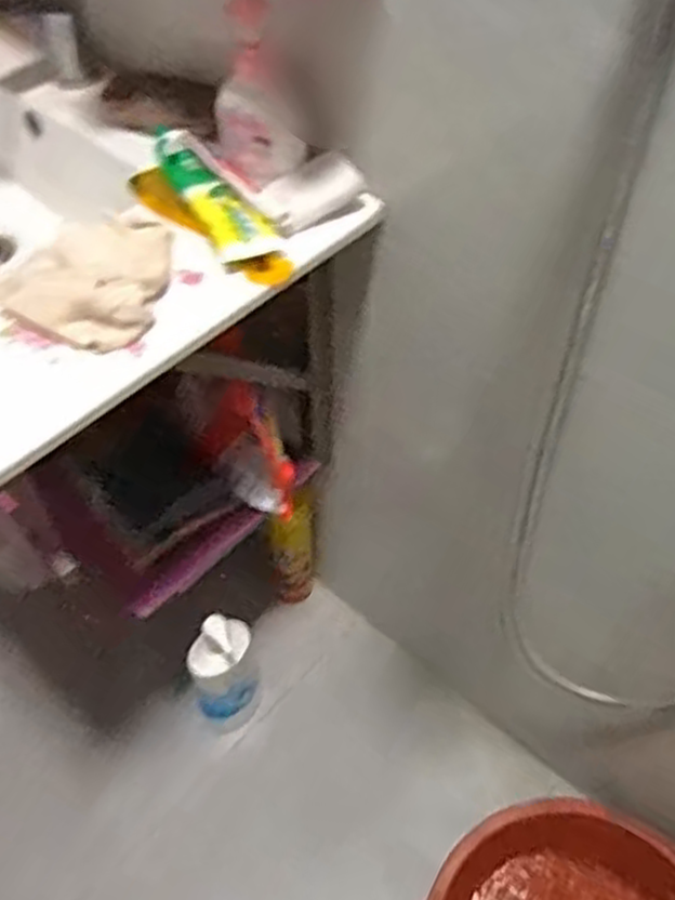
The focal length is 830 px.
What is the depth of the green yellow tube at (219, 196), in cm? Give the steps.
Opposite edges: (168, 130), (260, 259)
Physical span ≈ 14.4 cm
Apparent span = √((260 − 168)² + (259 − 130)²) = 158 px
Depth = focal length × physical span ÷ apparent span = 830 × 14.4 ÷ 158 = 75.6 cm
